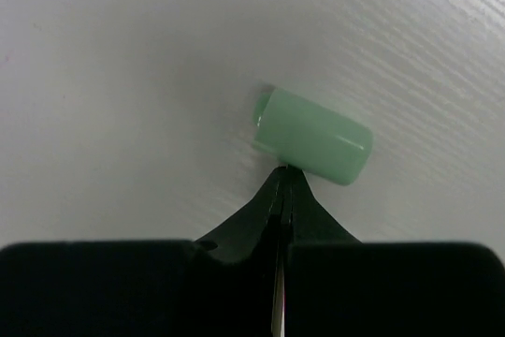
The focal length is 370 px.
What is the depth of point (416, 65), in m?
0.130
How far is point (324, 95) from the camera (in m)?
0.137
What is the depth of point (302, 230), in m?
0.083
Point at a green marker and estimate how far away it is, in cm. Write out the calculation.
Pixel: (310, 138)
Endpoints: (254, 113), (365, 161)
Apparent size = sqrt((365 - 254)^2 + (161 - 113)^2) = 121 px
Actual size: about 4.4 cm
Depth = focal length * actual size / apparent size = 370 * 4.4 / 121 = 13.5 cm
